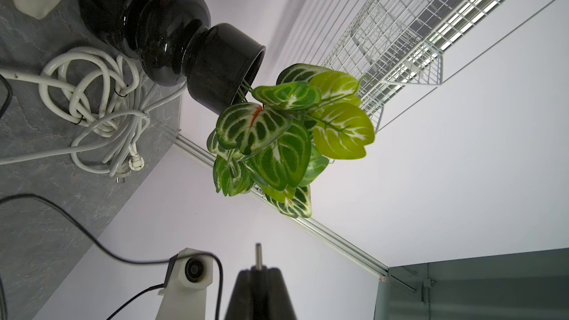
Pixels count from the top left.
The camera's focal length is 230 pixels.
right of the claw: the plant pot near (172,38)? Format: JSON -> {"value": false}
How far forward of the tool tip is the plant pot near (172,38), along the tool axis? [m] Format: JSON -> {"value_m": 0.187}
